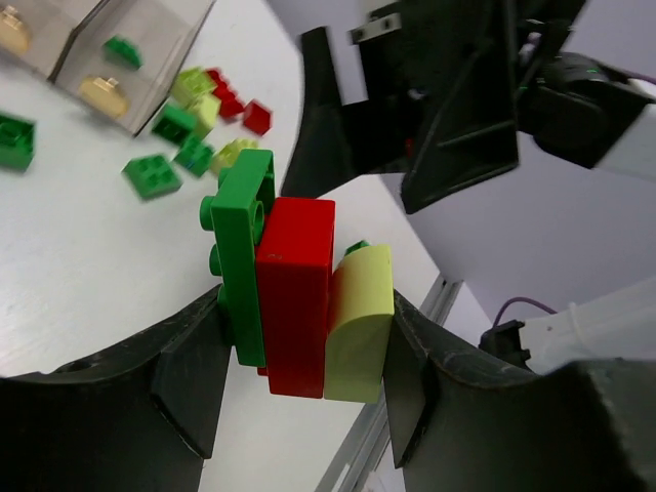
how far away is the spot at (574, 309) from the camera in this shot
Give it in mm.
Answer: About 452 millimeters.
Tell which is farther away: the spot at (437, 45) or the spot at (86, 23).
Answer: The spot at (86, 23).
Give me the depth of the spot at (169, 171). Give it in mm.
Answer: About 376 millimeters.
